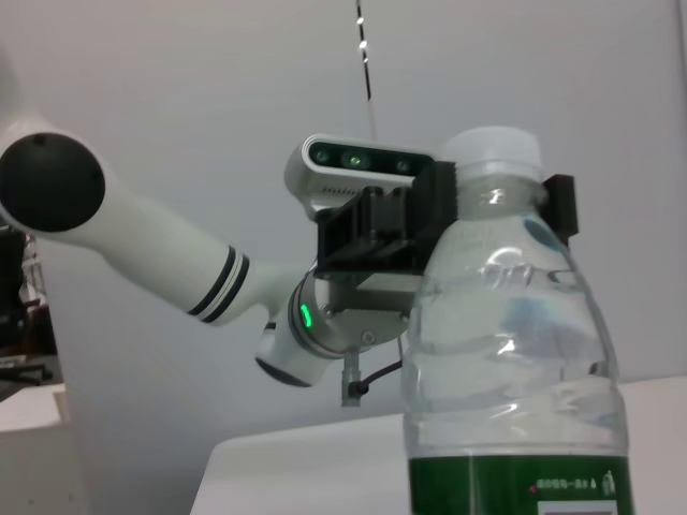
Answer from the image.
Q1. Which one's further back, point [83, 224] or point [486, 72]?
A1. point [486, 72]

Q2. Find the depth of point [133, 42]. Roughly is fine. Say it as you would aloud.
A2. seventy-four centimetres

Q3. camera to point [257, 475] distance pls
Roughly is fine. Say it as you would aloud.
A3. sixty-six centimetres

